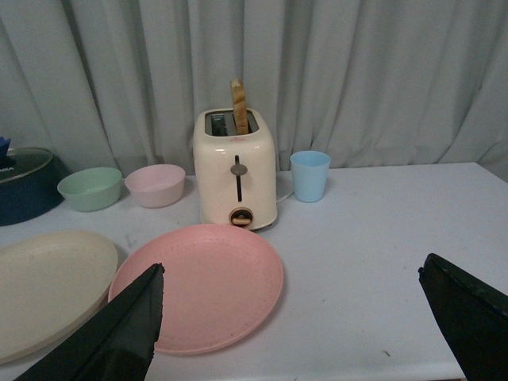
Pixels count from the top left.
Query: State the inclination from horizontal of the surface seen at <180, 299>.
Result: 1°
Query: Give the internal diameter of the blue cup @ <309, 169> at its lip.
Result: 80 millimeters
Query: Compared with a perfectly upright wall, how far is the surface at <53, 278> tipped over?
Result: 89°
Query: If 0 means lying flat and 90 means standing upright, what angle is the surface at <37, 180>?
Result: 88°
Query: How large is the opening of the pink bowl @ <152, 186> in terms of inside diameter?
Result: 111 millimeters
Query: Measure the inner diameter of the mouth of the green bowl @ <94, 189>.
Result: 114 millimeters
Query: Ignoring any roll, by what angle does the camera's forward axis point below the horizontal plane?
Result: 29°
